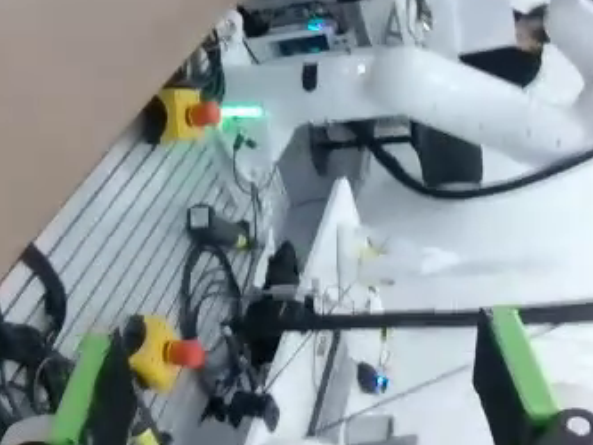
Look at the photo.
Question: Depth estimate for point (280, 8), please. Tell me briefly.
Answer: Maybe 309.7 cm.

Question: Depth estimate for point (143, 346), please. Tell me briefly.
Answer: Maybe 83.4 cm.

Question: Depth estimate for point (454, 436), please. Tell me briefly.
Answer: Maybe 238.3 cm.

